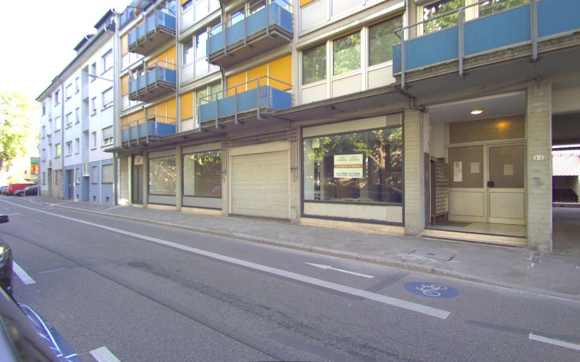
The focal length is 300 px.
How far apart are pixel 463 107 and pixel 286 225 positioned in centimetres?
631

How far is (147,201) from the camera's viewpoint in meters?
18.3

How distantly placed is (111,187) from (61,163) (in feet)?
49.7

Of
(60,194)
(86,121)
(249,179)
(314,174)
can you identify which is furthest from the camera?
(60,194)

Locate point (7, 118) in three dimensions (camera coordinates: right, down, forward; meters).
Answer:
(-69.40, -15.03, 75.26)

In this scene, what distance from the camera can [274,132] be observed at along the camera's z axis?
1119 cm

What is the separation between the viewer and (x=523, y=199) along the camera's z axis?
8.32 meters

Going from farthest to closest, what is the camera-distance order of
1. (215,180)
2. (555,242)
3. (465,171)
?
1. (215,180)
2. (465,171)
3. (555,242)

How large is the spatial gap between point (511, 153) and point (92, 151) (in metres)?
28.0

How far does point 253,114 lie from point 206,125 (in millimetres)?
2769

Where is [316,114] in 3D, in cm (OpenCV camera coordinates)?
(99, -204, 963)

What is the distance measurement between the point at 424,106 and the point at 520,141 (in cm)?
316

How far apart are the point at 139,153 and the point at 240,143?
384 inches

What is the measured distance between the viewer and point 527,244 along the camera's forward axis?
6495 millimetres

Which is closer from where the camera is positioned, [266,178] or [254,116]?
[254,116]

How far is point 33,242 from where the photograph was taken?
832 centimetres

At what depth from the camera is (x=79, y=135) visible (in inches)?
1084

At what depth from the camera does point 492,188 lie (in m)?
8.79

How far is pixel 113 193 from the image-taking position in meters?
21.0

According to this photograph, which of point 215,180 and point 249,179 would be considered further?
point 215,180

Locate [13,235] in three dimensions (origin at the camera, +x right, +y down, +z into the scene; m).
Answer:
(-8.51, 1.70, 9.44)

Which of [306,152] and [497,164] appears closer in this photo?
[497,164]

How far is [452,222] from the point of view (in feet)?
29.4
